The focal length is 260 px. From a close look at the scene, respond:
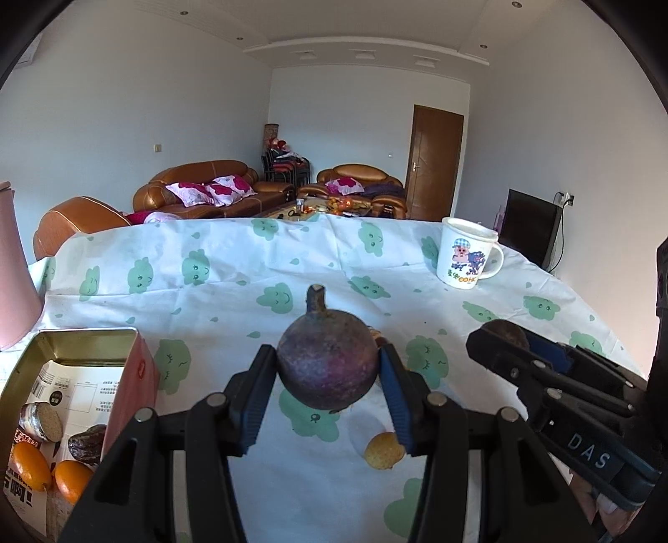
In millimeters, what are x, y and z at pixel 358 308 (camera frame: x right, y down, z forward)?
(36, 26, 294)

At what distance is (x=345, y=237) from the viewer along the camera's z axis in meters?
0.411

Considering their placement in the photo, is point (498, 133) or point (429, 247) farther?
point (498, 133)

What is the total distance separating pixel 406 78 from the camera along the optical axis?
10.241 feet

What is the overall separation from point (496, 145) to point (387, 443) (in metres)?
3.843

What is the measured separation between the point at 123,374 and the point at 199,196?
2.418m

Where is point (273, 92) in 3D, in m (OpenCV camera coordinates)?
(-0.986, -3.592, 3.675)

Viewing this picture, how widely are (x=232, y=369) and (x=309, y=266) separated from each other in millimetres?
216

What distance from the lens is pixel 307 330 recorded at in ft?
0.343

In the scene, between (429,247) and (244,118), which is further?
(244,118)

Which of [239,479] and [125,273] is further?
[125,273]

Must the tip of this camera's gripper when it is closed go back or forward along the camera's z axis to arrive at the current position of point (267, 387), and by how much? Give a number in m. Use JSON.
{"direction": "back", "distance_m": 0.034}

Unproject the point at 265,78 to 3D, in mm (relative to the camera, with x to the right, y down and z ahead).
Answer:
(-1103, -3752, 3390)

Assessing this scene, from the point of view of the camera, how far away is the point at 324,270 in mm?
387

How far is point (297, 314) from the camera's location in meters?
0.282

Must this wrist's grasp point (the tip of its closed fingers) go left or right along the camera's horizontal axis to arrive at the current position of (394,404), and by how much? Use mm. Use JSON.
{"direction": "right", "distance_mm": 26}

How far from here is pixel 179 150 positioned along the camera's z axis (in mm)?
2360

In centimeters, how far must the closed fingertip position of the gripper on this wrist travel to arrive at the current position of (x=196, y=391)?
12.1

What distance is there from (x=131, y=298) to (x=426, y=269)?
0.469m

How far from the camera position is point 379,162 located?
3.897m

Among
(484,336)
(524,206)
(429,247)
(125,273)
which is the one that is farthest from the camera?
(524,206)

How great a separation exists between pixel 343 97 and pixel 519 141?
9.614ft

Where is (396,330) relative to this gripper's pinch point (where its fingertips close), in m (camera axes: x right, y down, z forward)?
(0.074, 0.013, 0.131)

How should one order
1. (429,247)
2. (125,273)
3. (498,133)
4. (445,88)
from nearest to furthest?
(125,273) < (429,247) < (498,133) < (445,88)

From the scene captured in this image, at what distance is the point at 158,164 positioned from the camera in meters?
2.129

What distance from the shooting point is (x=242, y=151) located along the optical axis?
3.522m

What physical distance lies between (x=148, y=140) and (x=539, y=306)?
3.144 m
